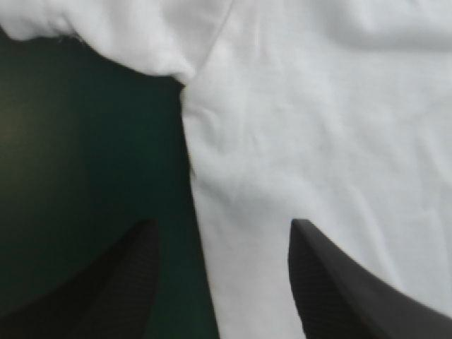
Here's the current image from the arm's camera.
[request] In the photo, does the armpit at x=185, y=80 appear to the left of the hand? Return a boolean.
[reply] true
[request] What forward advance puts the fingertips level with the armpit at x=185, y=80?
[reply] 1.1 in in the pointing direction.
